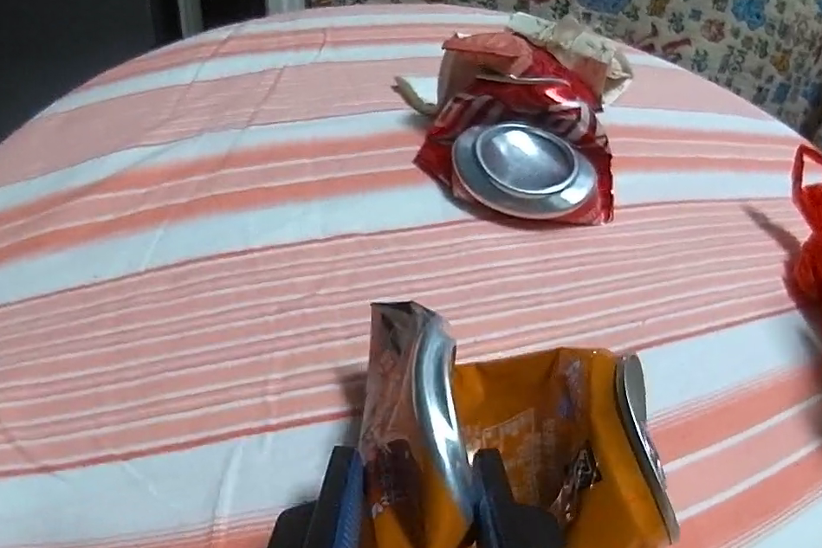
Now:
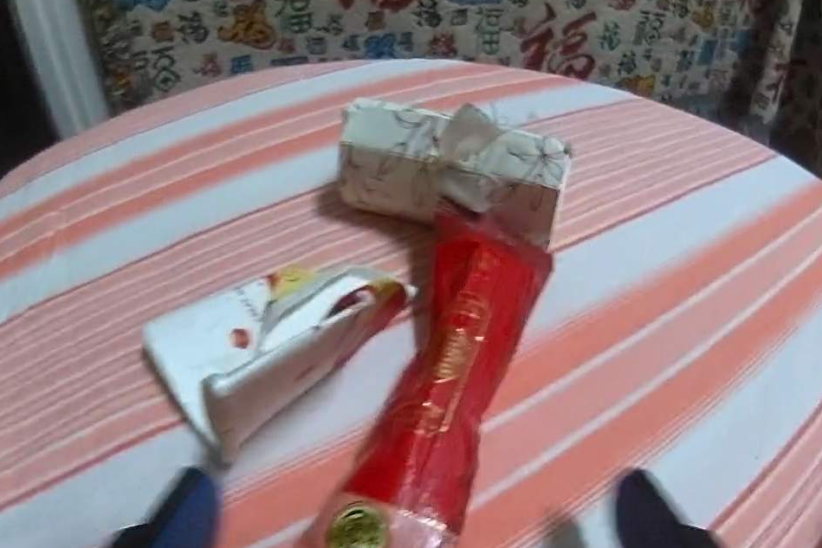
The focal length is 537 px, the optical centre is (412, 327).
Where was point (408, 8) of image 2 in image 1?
[548, 2]
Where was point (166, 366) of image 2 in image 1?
[418, 89]
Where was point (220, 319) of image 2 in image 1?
hidden
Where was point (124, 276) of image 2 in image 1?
[382, 65]
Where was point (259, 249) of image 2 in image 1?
hidden
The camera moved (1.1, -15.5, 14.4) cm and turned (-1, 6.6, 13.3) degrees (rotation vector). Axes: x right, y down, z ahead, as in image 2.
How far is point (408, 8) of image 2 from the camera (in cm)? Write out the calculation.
Same point in image 1: (548, 2)
Lens distortion: too large to triangulate
Depth by eye: about 51.9 cm
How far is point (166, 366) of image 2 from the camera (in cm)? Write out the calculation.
Same point in image 1: (418, 89)
Lens distortion: too large to triangulate
Depth by eye: about 15.3 cm
